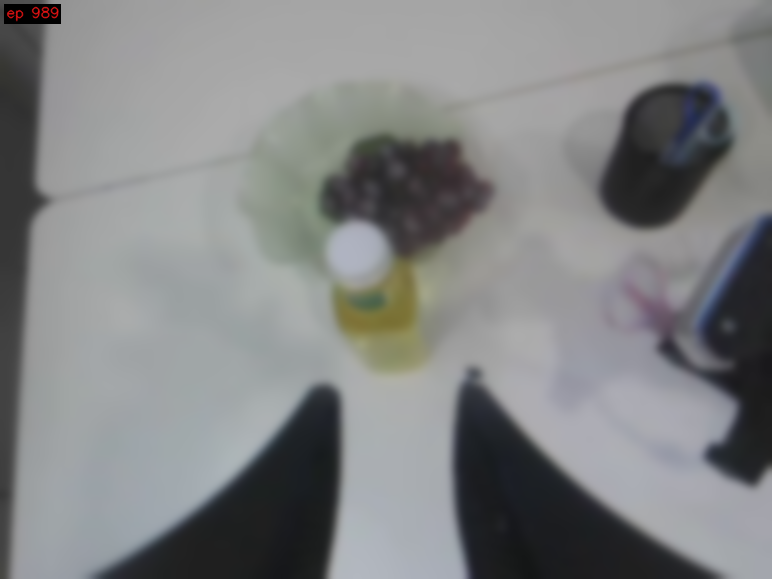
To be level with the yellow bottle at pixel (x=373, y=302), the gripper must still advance 26cm.
